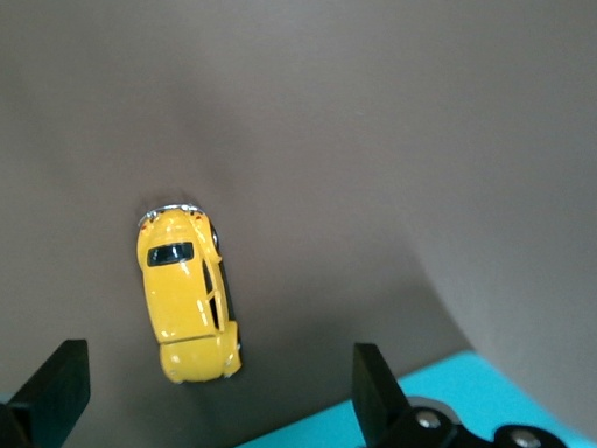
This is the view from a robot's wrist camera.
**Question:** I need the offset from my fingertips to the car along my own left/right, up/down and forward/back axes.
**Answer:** Left 2.8 centimetres, then up 1.3 centimetres, then forward 7.6 centimetres

